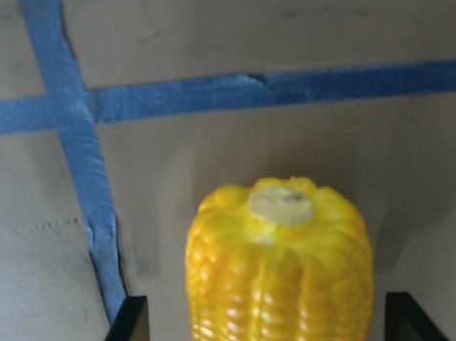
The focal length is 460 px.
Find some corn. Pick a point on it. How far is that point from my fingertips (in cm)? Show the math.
Where the fingertips would meet: at (263, 311), depth ~ 16.0 cm
Corn: at (279, 273), depth ~ 10.2 cm
Forward = object depth - fingertip depth = 10.2 - 16.0 = -5.8 cm
Right of the fingertips ~ -0.1 cm
Down from the fingertips ~ -3.0 cm
Distance = sqrt(forward**2 + right**2 + down**2) = sqrt((-5.8)**2 + (-0.1)**2 + (-3.0)**2) = 6.5 cm
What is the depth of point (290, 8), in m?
0.11
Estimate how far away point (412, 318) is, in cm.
12.9
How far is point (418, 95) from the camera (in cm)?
13.0
